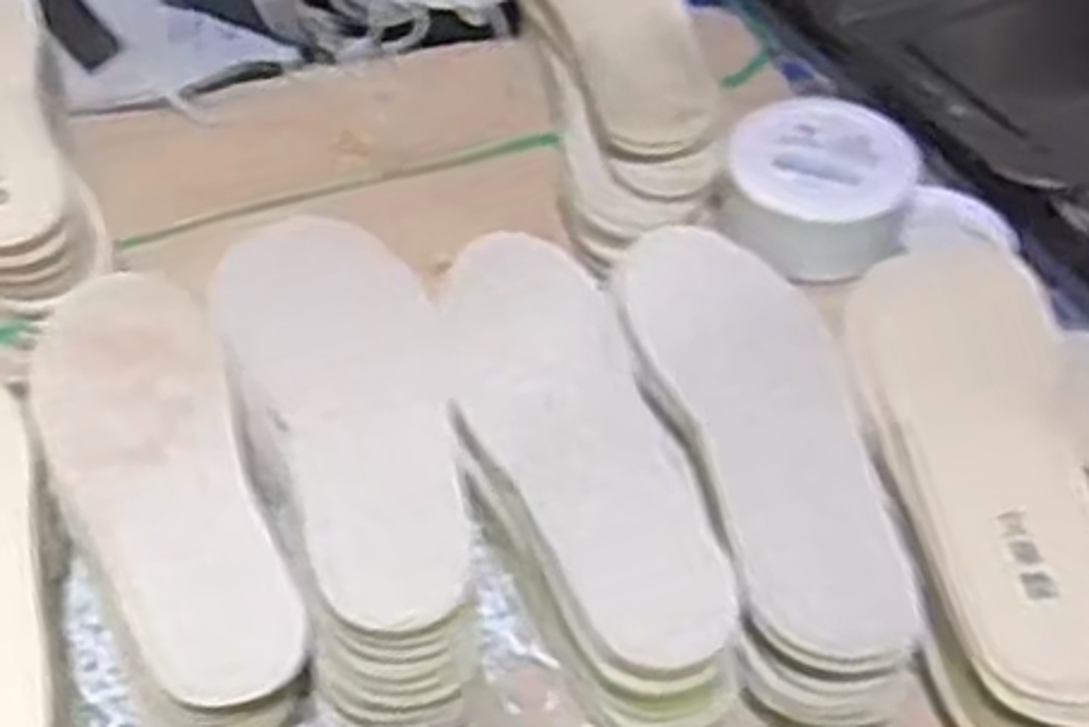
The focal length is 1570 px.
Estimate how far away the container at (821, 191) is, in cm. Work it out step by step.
Opposite edges: (721, 187), (920, 187)
True size ≈ 11.0 cm
Size in the image = 920 - 721 = 199 px
Depth = focal length × true size / size in the image = 1570 × 11.0 / 199 = 86.8 cm
